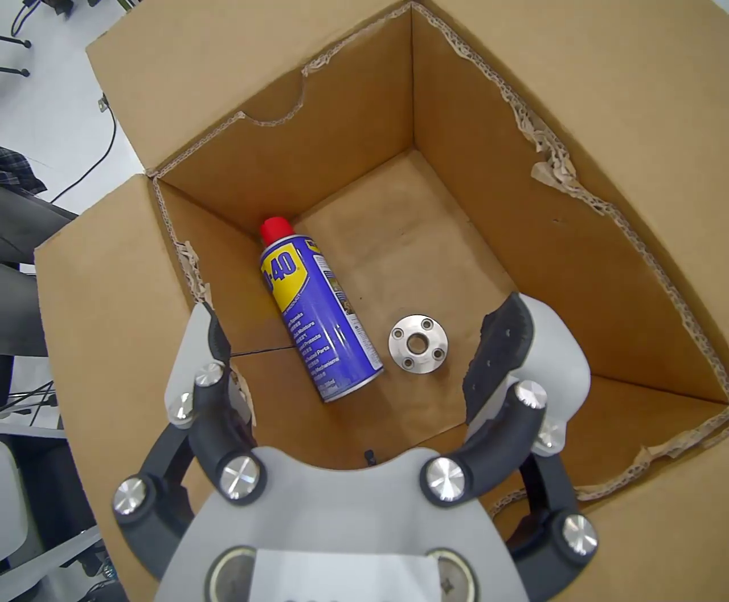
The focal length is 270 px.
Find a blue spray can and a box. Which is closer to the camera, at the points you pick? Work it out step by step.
Blue spray can: pixel (318, 320), depth ≈ 24.5 cm
Box: pixel (513, 113), depth ≈ 15.1 cm
Compare the depths: 15.1 < 24.5
Closer to the camera: box
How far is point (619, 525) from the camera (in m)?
0.11
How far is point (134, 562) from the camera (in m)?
0.15
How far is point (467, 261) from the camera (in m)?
0.28
